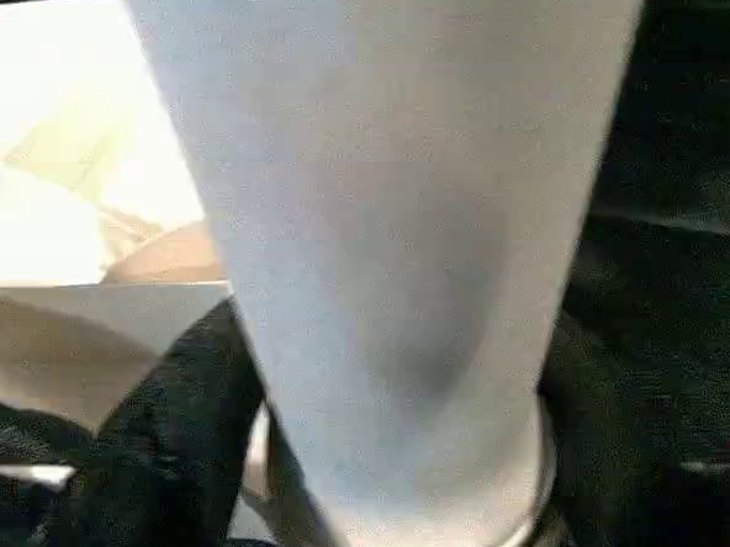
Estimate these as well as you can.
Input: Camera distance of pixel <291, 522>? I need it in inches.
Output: 3.4 in
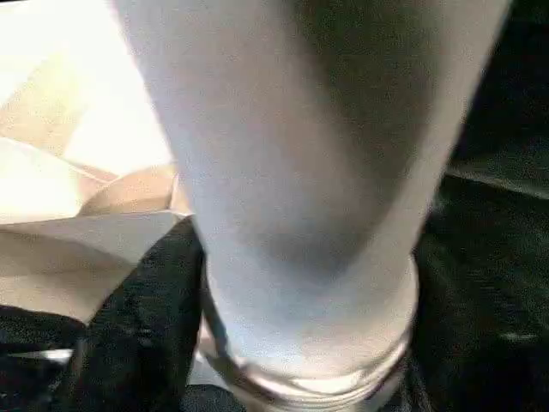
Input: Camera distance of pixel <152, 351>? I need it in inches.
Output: 2.7 in
